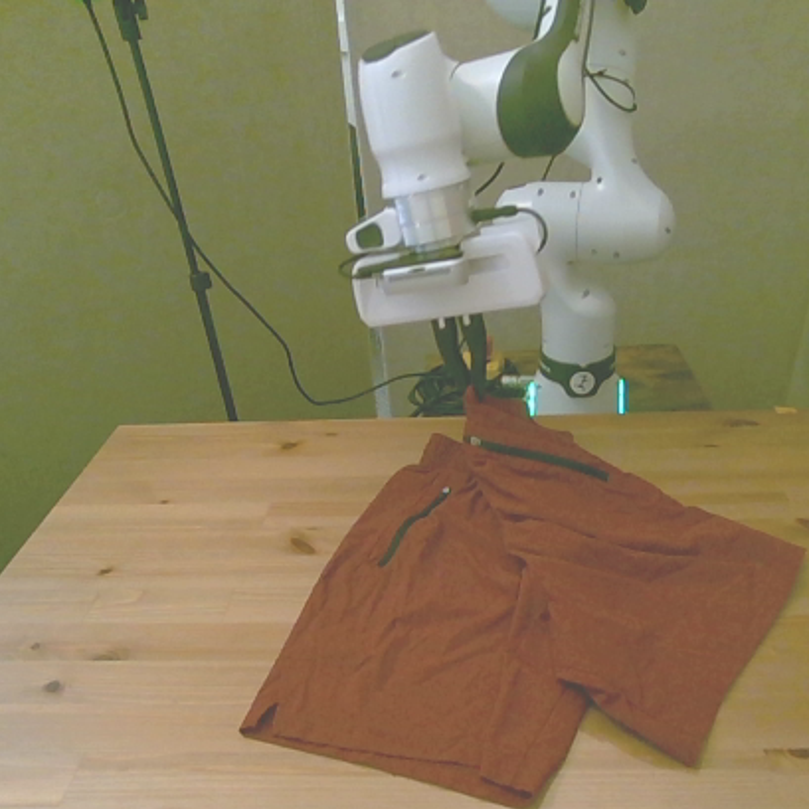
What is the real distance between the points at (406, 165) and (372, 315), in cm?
16.4
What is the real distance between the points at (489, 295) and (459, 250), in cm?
5.2
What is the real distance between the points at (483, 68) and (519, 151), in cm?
7.9
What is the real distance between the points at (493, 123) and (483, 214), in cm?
8.2
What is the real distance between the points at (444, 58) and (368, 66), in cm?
6.7
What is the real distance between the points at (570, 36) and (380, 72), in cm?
19.3
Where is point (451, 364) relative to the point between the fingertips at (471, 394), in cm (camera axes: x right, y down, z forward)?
-2.1, -2.9, -2.3
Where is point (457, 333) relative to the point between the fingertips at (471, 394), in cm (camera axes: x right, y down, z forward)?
-1.5, -5.9, -4.4
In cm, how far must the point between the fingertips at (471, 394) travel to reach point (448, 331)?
7.8
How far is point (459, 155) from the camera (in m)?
0.712
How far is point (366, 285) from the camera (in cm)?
79.2
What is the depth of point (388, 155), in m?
0.698
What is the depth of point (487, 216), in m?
0.734
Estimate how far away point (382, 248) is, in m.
0.753
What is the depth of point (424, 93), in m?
0.668
